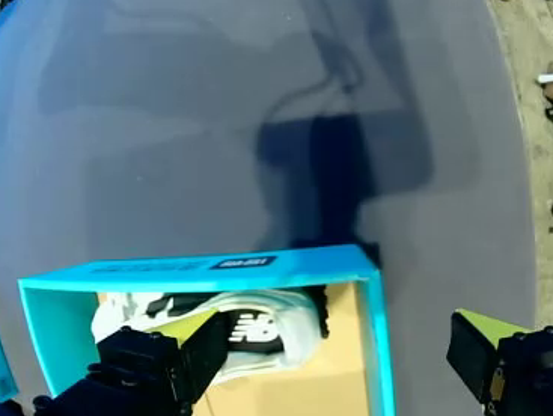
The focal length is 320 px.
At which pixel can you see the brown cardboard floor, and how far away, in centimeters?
[311, 404], 34.7 centimeters

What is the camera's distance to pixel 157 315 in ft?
0.981

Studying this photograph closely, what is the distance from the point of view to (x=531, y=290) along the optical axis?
1.002ft

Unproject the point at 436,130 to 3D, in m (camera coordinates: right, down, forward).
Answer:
(0.183, -0.091, 0.328)

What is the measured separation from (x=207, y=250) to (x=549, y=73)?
1.522 m

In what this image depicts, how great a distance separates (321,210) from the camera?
350 mm

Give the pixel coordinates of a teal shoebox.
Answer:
[235,266]

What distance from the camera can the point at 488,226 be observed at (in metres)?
0.317

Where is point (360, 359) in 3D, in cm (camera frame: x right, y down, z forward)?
(9.3, 18.2, 33.9)

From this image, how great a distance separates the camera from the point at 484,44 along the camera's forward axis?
0.315m

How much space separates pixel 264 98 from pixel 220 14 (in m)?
0.149

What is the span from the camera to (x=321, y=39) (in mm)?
350

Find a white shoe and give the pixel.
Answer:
(259,332)

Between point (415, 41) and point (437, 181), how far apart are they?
18.1cm

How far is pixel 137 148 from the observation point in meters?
0.388

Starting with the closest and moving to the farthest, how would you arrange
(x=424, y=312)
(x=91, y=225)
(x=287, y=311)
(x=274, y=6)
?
1. (x=287, y=311)
2. (x=424, y=312)
3. (x=274, y=6)
4. (x=91, y=225)

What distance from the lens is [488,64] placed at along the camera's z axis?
315 millimetres

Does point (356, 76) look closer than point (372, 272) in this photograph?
No

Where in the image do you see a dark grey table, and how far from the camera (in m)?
[205, 20], 0.376 m

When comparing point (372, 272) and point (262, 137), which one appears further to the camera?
point (262, 137)

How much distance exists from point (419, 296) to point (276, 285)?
20.6 centimetres
